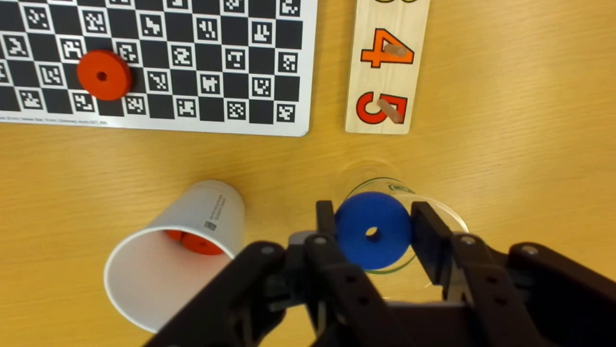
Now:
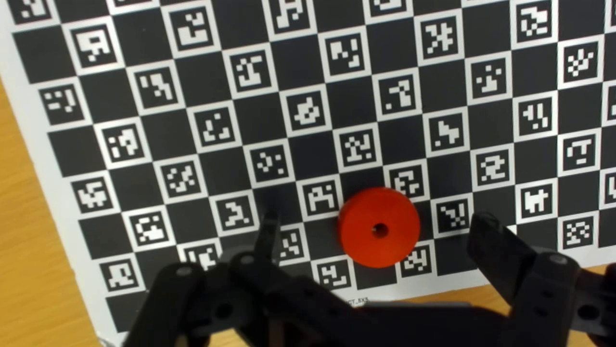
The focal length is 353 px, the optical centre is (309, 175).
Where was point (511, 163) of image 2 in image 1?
[193, 56]
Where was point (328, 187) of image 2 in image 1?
[76, 43]
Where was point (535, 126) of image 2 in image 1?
[207, 35]
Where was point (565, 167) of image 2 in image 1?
[227, 67]
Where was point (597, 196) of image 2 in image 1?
[248, 90]
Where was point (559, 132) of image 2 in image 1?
[222, 43]
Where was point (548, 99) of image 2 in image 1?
[215, 20]
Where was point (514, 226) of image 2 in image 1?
[196, 97]
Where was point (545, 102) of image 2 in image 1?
[213, 22]
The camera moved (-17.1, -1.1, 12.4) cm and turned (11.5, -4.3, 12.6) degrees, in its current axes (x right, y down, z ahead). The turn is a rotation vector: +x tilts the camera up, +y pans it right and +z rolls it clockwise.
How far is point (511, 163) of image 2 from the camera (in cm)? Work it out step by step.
In image 1: (193, 56)
Lens distortion: small
Corrected for the turn = (193, 56) rotated by (-11.5, 4.3, -12.6) degrees = (211, 155)
Shift in x = 211 - 511 = -300 px
Pixels from centre = 211 - 309 = -98 px
Depth = (focal length × move right - pixels from centre × move ahead) / shift = (353 × (-17.1) - (-98) × 12.4) / (-300) = (-6036.3 - (-1215.2)) / (-300) = -4821.1 / (-300) = 16.1 cm
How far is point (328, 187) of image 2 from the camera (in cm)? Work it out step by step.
In image 1: (76, 43)
Lens distortion: small
Corrected for the turn = (76, 43) rotated by (-11.5, 4.3, -12.6) degrees = (106, 168)
Shift in x = 106 - 328 = -222 px
Pixels from centre = 106 - 309 = -203 px
Depth = (focal length × move right - pixels from centre × move ahead) / shift = (353 × (-17.1) - (-203) × 12.4) / (-222) = (-6036.3 - (-2517.2)) / (-222) = -3519.1 / (-222) = 15.9 cm
